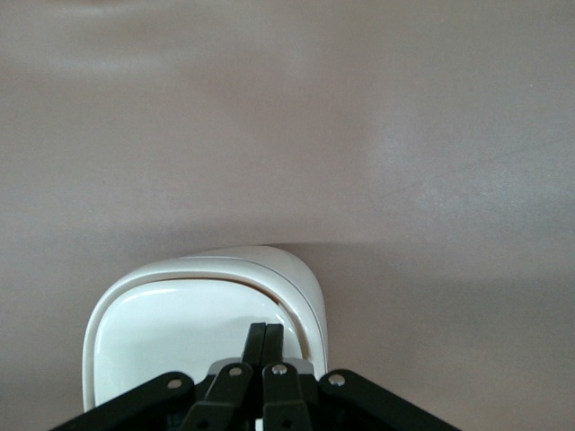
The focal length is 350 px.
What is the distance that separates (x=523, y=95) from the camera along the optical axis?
11.12 inches

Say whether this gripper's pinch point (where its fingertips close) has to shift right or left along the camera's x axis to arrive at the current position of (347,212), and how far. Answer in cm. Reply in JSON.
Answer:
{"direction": "right", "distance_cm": 5.8}

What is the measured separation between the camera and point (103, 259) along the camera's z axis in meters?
0.332

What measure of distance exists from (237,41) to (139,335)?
260 mm

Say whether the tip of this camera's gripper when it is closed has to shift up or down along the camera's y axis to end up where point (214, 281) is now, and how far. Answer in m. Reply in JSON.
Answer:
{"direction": "up", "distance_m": 0.022}

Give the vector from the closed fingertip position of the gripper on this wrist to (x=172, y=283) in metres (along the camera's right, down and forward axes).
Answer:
(-0.049, -0.020, 0.015)

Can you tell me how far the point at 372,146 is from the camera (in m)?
0.299

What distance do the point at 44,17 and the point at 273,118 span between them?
251 mm

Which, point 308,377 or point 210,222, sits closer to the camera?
point 308,377

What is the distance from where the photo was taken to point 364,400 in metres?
0.092

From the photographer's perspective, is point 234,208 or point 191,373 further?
point 234,208

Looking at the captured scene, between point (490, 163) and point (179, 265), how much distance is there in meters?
0.259

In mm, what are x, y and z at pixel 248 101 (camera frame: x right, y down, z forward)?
(-39, -104, 312)

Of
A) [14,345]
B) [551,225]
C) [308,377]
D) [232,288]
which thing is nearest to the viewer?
[308,377]

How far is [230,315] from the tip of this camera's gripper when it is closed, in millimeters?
24

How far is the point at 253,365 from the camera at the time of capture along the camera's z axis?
0.117 meters

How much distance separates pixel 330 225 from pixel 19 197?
1.017ft

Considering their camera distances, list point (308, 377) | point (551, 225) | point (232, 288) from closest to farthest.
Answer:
point (308, 377) < point (232, 288) < point (551, 225)

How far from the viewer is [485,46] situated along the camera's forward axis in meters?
0.286

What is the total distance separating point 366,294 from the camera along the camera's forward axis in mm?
301

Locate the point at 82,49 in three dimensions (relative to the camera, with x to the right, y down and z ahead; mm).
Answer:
(-202, -161, 331)

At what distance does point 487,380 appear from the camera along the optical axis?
0.289 metres

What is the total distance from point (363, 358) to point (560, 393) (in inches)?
6.30

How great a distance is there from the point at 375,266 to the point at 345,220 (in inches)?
1.86

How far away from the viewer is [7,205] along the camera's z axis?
0.345 meters

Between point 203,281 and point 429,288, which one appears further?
point 429,288

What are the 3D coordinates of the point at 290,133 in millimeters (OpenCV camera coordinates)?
(-1, -74, 307)
